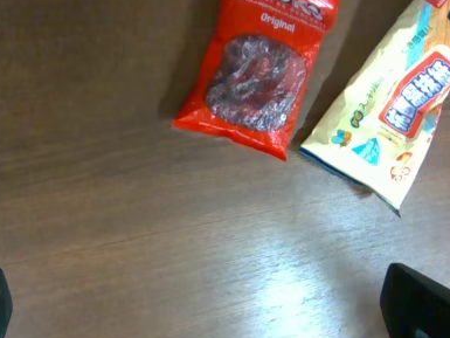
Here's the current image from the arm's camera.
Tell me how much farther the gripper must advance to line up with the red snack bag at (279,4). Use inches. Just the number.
10.3
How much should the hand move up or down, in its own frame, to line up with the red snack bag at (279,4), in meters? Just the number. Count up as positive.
0.045
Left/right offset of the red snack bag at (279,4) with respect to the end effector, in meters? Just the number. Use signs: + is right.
0.067
